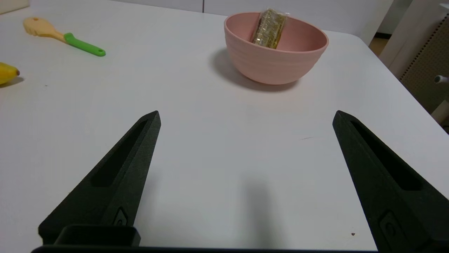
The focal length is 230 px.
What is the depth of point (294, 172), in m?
0.23
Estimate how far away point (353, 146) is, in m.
0.10
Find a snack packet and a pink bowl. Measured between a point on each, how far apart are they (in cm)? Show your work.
Snack packet: at (269, 27), depth ≈ 33.9 cm
Pink bowl: at (275, 59), depth ≈ 28.4 cm
Difference across the image ≈ 6.5 cm
Depth difference = 33.9 − 28.4 = 5.5 cm
Straight-line distance = √(difference across the image² + depth difference²) = √(6.5² + 5.5²) = 8.5 cm
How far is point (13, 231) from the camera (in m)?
0.17
